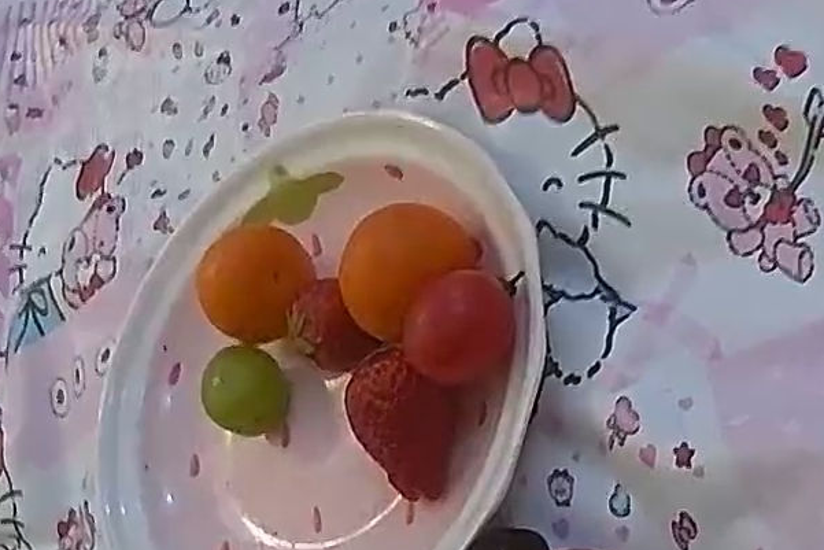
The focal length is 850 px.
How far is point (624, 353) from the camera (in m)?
0.22
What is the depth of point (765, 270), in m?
0.21
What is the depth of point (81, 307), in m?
0.36
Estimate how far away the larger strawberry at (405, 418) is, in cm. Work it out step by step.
Actual span: about 4.1 cm
Edge pixels: (362, 362), (447, 471)
Apparent span = sqrt((447 - 362)^2 + (471 - 362)^2) = 138 px
Depth = focal length * actual span / apparent span = 850 * 4.1 / 138 = 25.3 cm
